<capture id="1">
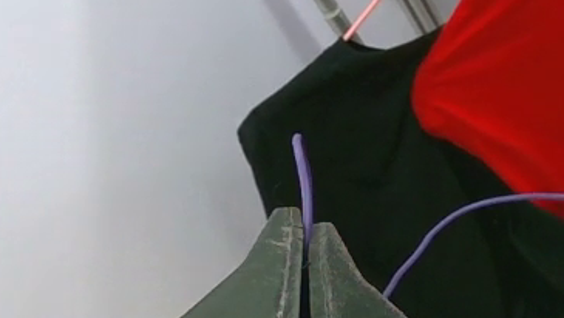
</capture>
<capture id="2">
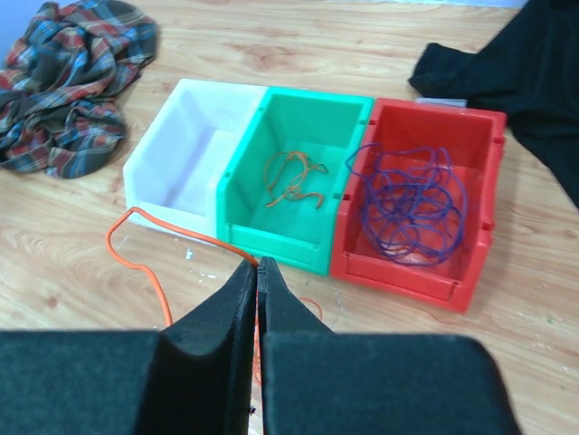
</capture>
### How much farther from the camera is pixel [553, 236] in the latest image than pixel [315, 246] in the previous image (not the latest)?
9.9 inches

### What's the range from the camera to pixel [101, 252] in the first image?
around 26.4 inches

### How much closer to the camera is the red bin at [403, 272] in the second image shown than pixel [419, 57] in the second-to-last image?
10.7 inches

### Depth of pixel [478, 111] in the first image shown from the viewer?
around 25.1 inches

